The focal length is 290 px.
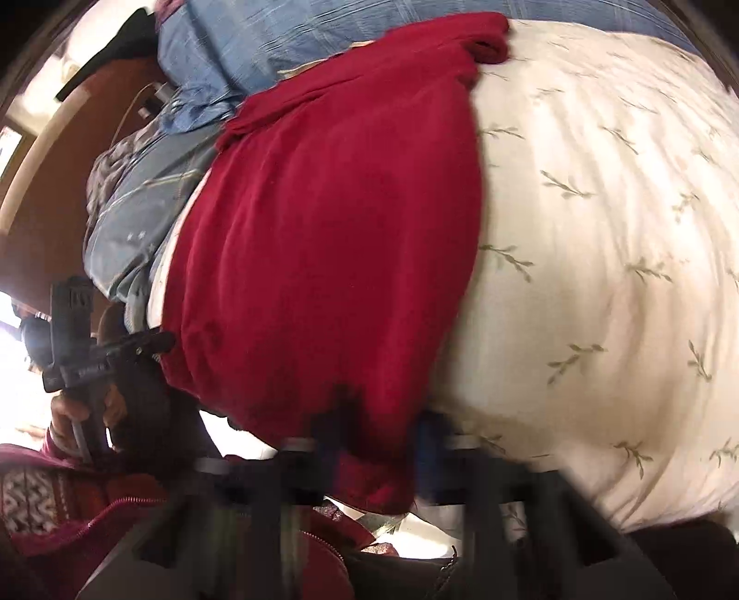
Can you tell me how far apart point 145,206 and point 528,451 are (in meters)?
0.620

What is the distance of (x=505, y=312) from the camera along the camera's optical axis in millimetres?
102

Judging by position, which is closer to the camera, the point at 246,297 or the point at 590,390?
the point at 590,390

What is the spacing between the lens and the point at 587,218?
0.285 feet

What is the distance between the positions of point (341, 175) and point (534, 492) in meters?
0.176

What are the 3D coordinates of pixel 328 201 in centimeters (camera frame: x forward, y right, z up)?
(15.1, -2.7, 6.5)

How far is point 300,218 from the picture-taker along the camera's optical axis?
0.159 meters

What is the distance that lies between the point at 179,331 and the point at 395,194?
23.6 centimetres

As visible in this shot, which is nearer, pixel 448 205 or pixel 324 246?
pixel 448 205

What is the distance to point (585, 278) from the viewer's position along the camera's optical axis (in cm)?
8.5

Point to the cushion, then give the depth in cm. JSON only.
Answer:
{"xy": [601, 231], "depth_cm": 8.3}

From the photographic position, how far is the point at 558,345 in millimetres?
89

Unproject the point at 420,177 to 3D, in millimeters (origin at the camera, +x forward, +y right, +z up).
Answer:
(124, 21, 66)

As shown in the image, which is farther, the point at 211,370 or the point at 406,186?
the point at 211,370

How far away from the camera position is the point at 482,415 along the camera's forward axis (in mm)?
101

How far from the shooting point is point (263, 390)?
150 millimetres

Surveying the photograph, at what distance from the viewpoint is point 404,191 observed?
0.417 ft

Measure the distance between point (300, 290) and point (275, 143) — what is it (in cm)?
15.9
